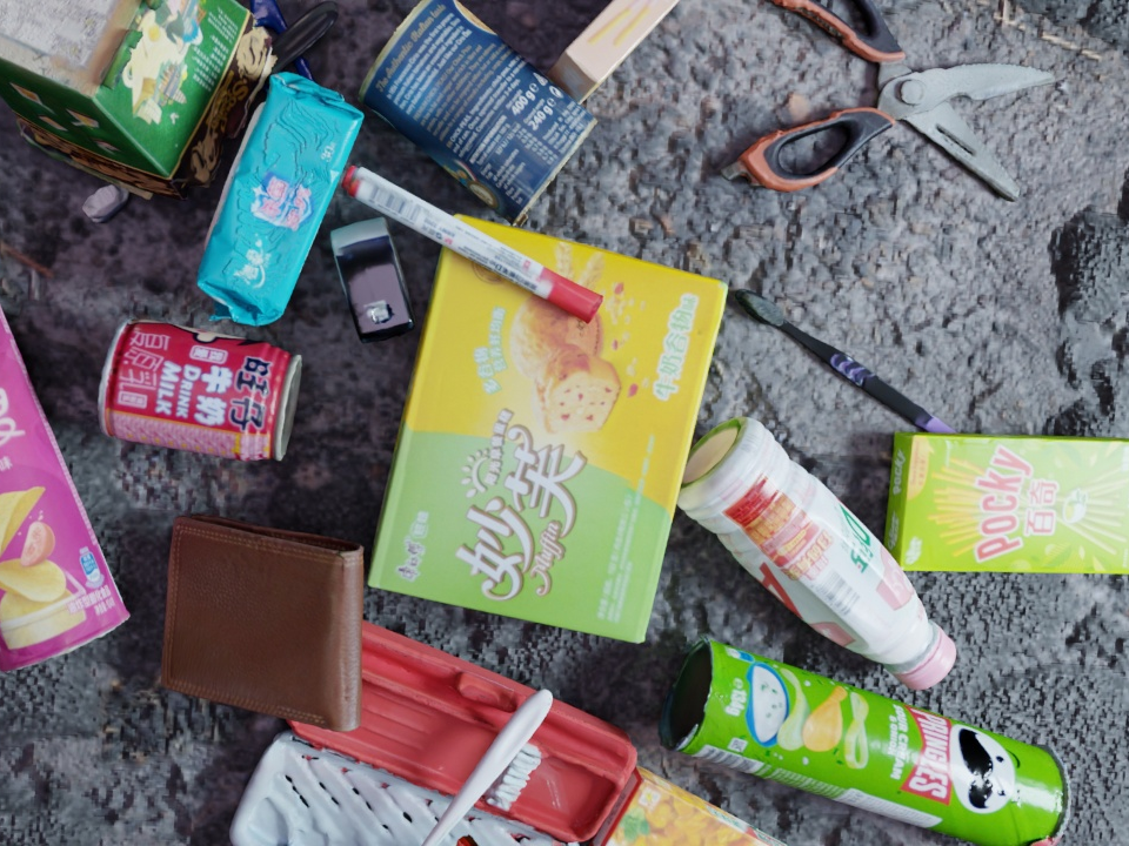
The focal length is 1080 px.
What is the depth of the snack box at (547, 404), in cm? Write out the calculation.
Edge pixels: (596, 247), (507, 617)
Physical span ≈ 21.5 cm
Span in pixels = √((596 − 507)² + (617 − 247)²) = 381 px
Distance = focal length × physical span / span in pixels = 1080 × 21.5 / 381 = 60.9 cm
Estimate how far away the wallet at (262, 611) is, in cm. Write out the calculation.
Edge pixels: (262, 527), (262, 713)
Physical span ≈ 10.2 cm
Span in pixels = 713 − 527 = 186 px
Distance = focal length × physical span / span in pixels = 1080 × 10.2 / 186 = 59.2 cm
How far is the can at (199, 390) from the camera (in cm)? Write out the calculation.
Edge pixels: (101, 375), (295, 409)
Physical span ≈ 10.7 cm
Span in pixels = √((295 − 101)² + (409 − 375)²) = 197 px
Distance = focal length × physical span / span in pixels = 1080 × 10.7 / 197 = 58.7 cm
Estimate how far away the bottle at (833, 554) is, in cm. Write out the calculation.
Edge pixels: (695, 443), (940, 681)
Physical span ≈ 20.2 cm
Span in pixels = √((940 − 695)² + (681 − 443)²) = 342 px
Distance = focal length × physical span / span in pixels = 1080 × 20.2 / 342 = 63.8 cm
